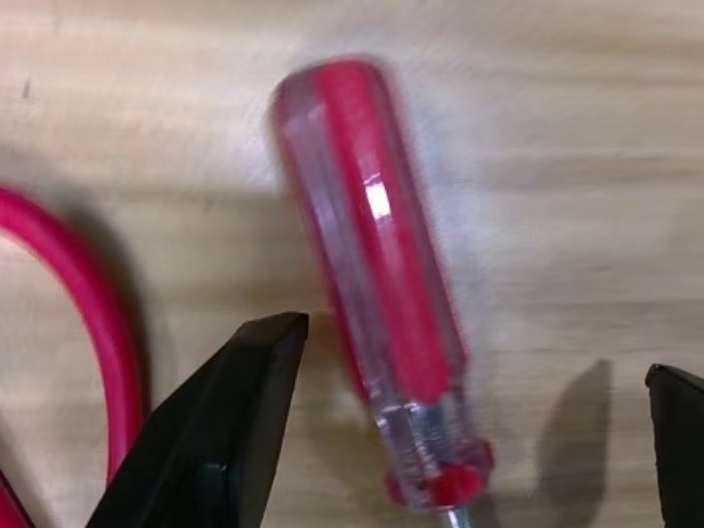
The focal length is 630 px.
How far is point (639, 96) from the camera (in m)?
0.135
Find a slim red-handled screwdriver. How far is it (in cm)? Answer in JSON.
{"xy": [332, 110], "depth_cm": 10.2}
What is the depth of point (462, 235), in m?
0.129
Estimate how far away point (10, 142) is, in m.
0.109
